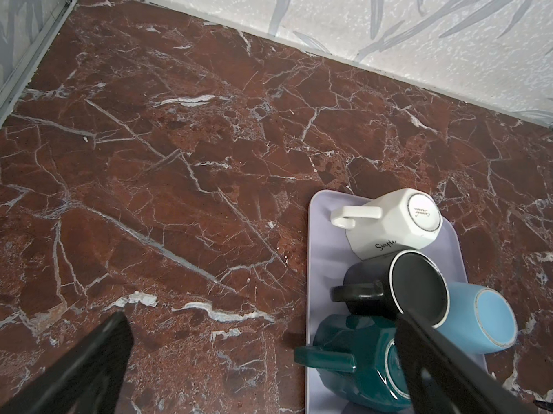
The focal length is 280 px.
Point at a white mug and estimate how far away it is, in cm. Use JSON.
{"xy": [399, 220], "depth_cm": 33.4}
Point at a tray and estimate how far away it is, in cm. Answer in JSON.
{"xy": [331, 256], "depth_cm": 40.1}
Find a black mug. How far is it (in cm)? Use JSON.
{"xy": [396, 281], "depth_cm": 30.8}
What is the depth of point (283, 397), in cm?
31.8
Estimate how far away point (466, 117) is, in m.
0.633
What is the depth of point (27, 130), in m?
0.360
